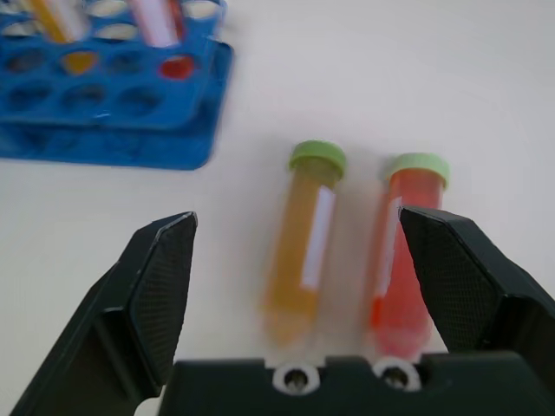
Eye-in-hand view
lens-to-surface at (456,282) distance (inches) = 2.9
the surface at (161,168)/the surface at (439,191) closer to camera = surface at (439,191)
the surface at (196,66) observed depth (inches) = 8.5
closer one (the surface at (18,158), the surface at (156,98)) = surface at (156,98)
the surface at (153,52) camera depth (inches) = 8.8
